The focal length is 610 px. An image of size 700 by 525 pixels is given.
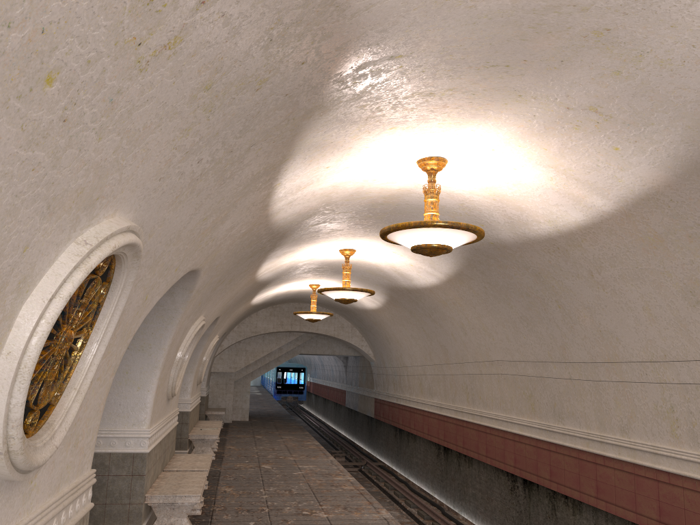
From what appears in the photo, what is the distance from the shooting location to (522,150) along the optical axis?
547 centimetres

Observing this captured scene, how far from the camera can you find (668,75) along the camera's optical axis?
3.91m

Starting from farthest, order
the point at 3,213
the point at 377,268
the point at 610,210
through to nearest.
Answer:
the point at 377,268 > the point at 610,210 > the point at 3,213

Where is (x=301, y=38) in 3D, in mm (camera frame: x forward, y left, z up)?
(2810, 227, 1038)

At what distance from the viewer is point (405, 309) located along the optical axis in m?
13.8

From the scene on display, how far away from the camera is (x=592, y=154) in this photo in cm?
515

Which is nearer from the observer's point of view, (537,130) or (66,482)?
(66,482)

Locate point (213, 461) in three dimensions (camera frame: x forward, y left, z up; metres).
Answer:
(12.35, 2.78, -4.06)

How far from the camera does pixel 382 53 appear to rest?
3.50 metres

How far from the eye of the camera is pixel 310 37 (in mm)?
2863

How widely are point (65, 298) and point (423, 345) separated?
1256cm

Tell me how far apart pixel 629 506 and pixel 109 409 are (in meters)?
6.14

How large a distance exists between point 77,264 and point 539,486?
29.1 feet

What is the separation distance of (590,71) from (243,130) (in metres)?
2.38

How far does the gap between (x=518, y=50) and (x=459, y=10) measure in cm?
76

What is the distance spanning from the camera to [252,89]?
2974mm

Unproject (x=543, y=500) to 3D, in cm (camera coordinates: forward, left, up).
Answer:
(934, -298, -366)

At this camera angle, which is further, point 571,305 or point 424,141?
point 571,305

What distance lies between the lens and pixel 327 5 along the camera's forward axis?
266 cm

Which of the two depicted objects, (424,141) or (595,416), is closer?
(424,141)

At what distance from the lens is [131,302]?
12.9 feet

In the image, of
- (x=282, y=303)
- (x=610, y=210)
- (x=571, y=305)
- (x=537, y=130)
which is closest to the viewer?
(x=537, y=130)

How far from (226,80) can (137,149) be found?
20.6 inches
